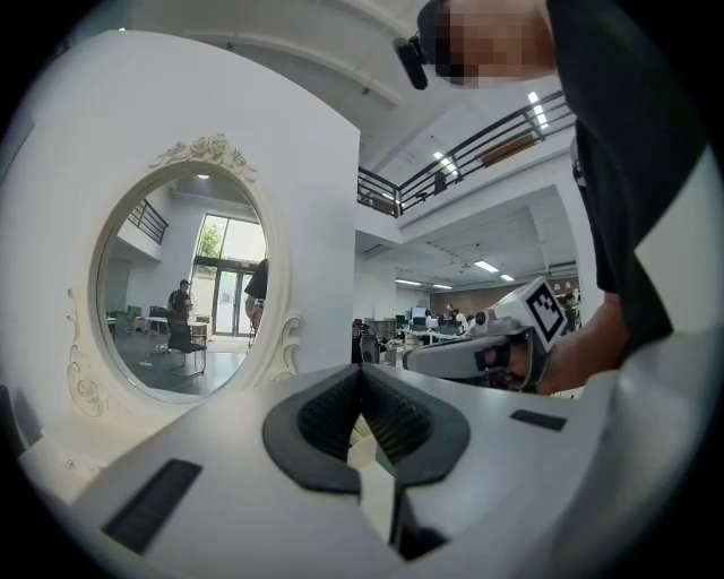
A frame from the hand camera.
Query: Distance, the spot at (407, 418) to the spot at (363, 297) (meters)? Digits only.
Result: 3.940
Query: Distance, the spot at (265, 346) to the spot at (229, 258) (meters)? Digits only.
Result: 0.227
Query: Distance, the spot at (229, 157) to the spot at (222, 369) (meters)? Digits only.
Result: 0.510
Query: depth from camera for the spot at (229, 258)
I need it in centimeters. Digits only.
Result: 34.6
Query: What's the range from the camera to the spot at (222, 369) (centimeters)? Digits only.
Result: 29.5
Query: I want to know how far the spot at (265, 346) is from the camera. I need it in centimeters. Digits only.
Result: 32.8
